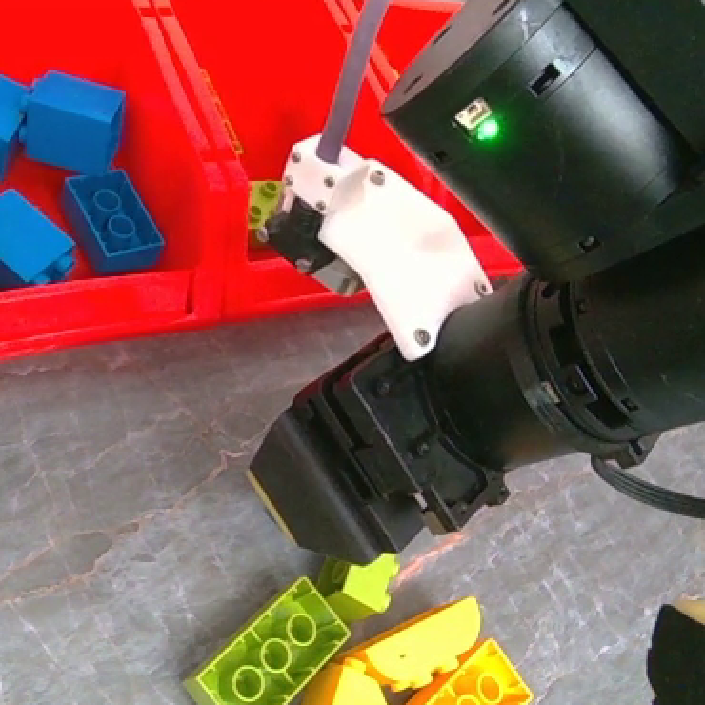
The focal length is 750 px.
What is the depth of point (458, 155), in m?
0.166
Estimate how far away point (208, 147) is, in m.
0.330
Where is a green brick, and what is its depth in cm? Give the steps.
Location: (260, 673)
Opposite edges: (241, 631), (298, 693)
Apparent size = √((298 − 241)² + (693 − 631)²) = 84 px
True size ≈ 3.2 cm
Distance from the camera = focal length × true size / apparent size = 750 × 3.2 / 84 = 28.6 cm
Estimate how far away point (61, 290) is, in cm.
30.4
